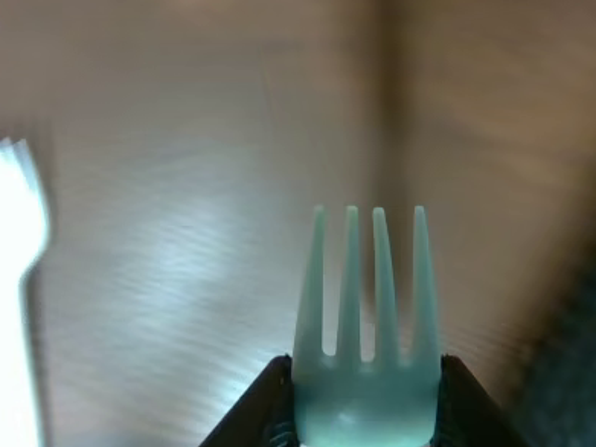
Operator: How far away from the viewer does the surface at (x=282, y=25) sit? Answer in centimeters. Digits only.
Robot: 18.5
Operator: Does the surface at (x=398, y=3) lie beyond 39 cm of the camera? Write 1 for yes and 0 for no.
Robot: 0
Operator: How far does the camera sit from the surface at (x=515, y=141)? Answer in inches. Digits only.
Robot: 7.7
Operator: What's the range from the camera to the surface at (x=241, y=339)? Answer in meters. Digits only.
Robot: 0.227
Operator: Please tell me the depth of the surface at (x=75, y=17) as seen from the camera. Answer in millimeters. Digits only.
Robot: 188
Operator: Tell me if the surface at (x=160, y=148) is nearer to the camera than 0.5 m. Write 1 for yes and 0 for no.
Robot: 1
